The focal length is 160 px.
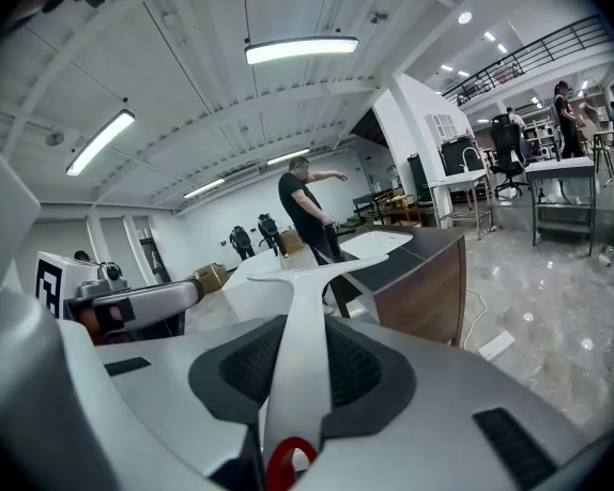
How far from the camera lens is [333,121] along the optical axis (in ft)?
11.385

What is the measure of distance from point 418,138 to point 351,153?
3.754 m

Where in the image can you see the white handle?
(303, 321)

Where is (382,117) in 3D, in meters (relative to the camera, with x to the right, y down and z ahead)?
(1.590, -2.673, 2.659)

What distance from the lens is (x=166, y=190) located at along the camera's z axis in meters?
3.357

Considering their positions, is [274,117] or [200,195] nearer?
[274,117]

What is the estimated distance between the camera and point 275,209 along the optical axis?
5.310m

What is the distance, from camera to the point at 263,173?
4882mm

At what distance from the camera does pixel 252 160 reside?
420.7 centimetres

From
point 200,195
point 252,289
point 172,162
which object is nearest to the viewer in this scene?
point 252,289

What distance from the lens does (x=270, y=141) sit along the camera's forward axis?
3.504 meters

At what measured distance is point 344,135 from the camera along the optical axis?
401.6 cm

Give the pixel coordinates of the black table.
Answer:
(423,275)

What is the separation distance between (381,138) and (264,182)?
392.9 cm

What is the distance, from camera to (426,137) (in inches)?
73.60

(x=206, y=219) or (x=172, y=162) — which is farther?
(x=206, y=219)

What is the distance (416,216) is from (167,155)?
4.715 m

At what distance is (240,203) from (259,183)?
0.948m

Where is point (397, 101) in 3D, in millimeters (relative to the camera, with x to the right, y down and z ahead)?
(1490, -2346, 1891)
